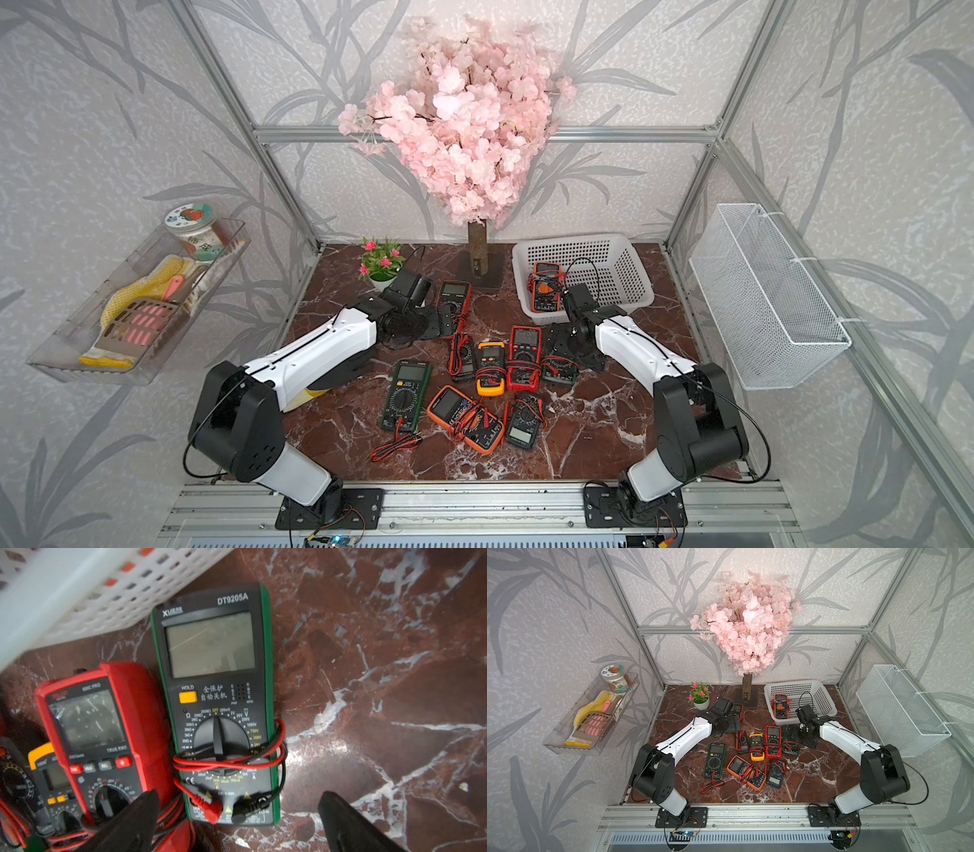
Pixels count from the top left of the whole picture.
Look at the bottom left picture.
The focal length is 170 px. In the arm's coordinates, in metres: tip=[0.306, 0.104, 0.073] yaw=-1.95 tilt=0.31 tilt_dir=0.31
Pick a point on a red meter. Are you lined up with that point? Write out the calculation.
Red meter: pixel (105, 732)
Where the gripper would land: (246, 767)
Offset right in the image ≈ -0.107 m
Offset up in the image ≈ 0.019 m
Image right, in the arm's axes = (cos(yaw), sin(yaw)) = (cos(-1.95), sin(-1.95)) = (-0.370, -0.929)
Image up, in the arm's axes = (-sin(yaw), cos(yaw)) = (0.929, -0.370)
Move = offset right × image right + offset up × image up = -0.107 × (-0.370, -0.929) + 0.019 × (0.929, -0.370) = (0.057, 0.092) m
New position = tip + move = (0.306, 0.104) + (0.057, 0.092) = (0.363, 0.196) m
Length of the move = √(0.057² + 0.092²) = 0.108 m
Lined up (within 0.02 m)? 0.108 ≥ 0.02, so no
